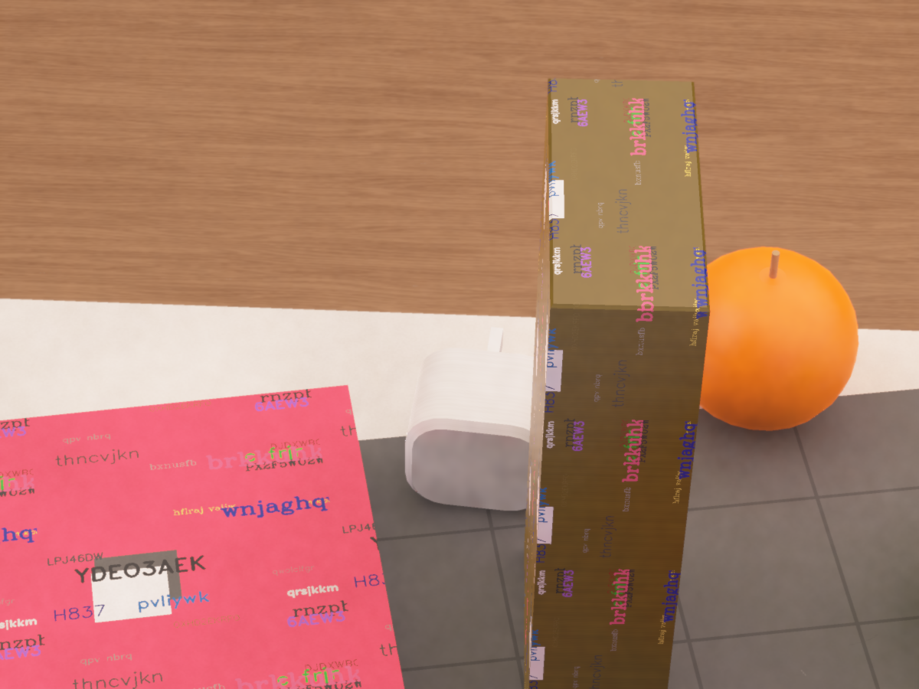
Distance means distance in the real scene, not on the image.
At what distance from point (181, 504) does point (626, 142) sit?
0.207m

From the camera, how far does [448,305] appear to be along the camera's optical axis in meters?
2.200

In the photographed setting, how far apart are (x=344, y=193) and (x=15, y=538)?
1477 mm

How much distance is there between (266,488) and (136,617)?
6.3 cm

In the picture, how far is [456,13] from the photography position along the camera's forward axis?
2473mm

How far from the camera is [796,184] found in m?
2.314

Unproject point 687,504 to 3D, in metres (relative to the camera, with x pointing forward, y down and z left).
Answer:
(0.722, 0.042, -0.060)

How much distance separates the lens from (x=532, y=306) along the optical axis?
7.222 ft

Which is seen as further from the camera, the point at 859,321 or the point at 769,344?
the point at 859,321

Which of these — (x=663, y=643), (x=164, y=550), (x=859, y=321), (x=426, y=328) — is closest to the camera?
(x=663, y=643)

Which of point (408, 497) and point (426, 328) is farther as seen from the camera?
point (426, 328)

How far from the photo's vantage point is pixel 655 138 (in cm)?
71.9

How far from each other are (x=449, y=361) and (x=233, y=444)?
0.074 meters

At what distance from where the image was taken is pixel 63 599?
814mm

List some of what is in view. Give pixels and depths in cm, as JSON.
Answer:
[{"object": "box", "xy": [613, 382], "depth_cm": 69.1}]

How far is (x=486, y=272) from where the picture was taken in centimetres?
222.9

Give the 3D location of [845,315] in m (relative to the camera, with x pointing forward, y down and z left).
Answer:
(0.884, -0.010, -0.124)

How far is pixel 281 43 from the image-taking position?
243.8cm
